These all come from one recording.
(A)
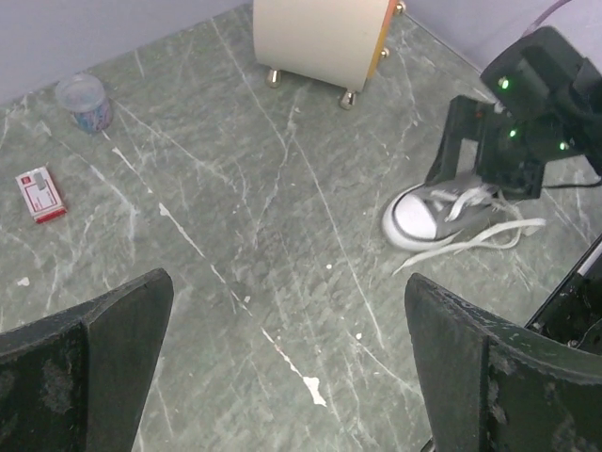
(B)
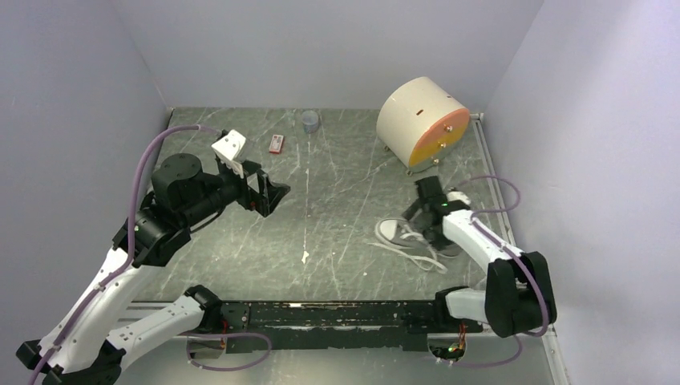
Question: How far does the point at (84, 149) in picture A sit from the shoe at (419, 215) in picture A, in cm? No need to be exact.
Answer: 47 centimetres

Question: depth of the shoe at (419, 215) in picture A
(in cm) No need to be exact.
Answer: 54 centimetres

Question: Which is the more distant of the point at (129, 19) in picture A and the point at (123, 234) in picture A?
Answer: The point at (129, 19) in picture A

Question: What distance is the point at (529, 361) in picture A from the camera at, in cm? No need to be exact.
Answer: 7 centimetres

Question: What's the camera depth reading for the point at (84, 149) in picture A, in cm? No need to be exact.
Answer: 56 centimetres

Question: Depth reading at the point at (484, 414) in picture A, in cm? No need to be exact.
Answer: 8 centimetres

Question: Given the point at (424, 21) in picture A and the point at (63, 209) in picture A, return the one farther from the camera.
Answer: The point at (424, 21) in picture A

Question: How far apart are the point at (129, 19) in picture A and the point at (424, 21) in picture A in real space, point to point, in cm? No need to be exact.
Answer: 57 centimetres

